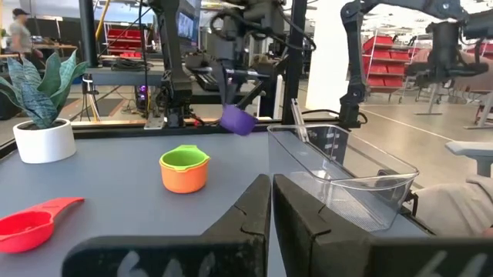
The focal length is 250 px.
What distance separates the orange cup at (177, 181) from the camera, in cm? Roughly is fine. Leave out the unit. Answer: 42
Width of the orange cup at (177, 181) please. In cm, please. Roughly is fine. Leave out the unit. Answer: 8
